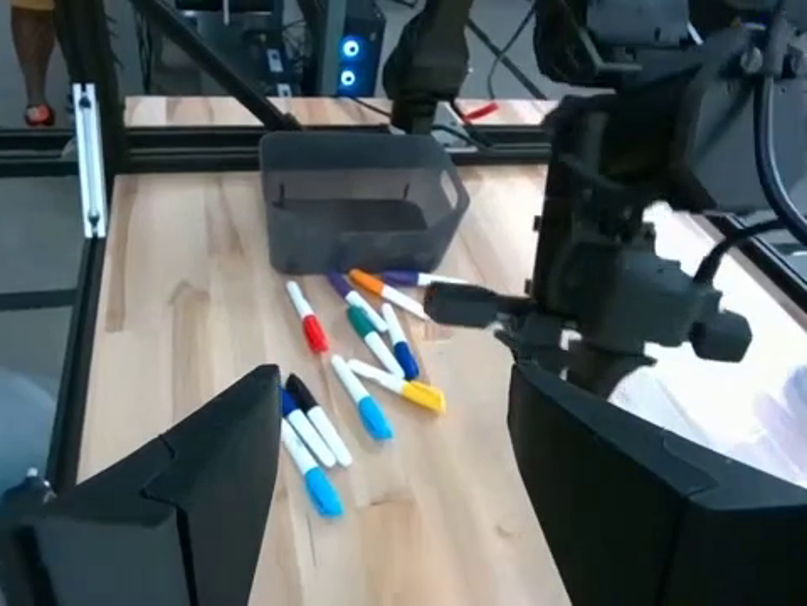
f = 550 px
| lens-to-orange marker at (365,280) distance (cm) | 53.1 |
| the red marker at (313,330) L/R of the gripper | left |
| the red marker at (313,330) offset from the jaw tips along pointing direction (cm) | 34.3 |
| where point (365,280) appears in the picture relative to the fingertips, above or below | above |
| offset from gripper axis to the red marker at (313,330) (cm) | left by 4.7, then down by 14.0 |
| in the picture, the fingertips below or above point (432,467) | above |
